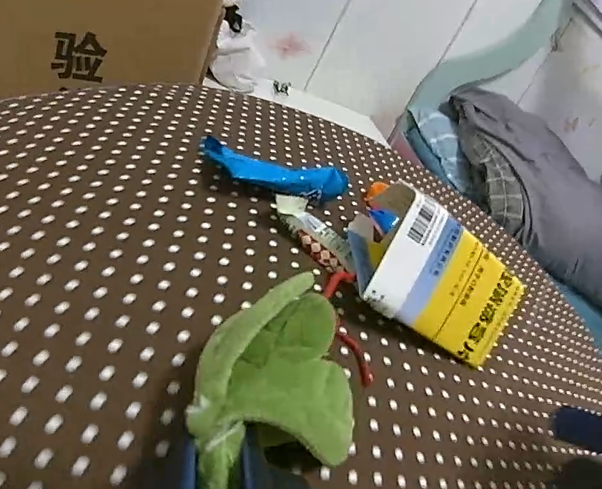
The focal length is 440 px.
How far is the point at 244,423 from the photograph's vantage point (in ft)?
0.352

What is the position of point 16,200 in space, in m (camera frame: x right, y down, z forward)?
(-0.129, -0.026, 0.173)

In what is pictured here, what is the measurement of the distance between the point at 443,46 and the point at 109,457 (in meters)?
1.688

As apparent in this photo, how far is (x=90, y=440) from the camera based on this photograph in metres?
0.113

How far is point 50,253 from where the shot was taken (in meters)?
0.160

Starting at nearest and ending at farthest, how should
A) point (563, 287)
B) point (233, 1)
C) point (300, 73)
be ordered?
1. point (233, 1)
2. point (563, 287)
3. point (300, 73)

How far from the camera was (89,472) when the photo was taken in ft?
0.343

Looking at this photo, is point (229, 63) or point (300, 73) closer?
point (229, 63)

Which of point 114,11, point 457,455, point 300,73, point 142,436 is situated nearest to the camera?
point 142,436

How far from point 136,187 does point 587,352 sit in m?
0.385

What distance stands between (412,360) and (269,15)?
55.75 inches

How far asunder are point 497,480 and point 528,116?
170.7 cm

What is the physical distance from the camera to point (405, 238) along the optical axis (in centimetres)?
19.8

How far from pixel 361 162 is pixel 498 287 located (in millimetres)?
176

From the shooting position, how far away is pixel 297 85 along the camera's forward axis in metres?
1.528

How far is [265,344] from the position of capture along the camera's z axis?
0.130 meters

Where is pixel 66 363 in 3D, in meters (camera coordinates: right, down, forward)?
(-0.078, 0.038, 0.128)

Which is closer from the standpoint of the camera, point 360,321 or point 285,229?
point 360,321

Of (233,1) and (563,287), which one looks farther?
(563,287)

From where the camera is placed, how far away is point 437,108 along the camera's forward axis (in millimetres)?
1574

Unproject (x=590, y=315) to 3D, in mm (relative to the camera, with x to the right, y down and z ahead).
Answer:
(1005, 177, 1256)

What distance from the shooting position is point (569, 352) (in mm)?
311
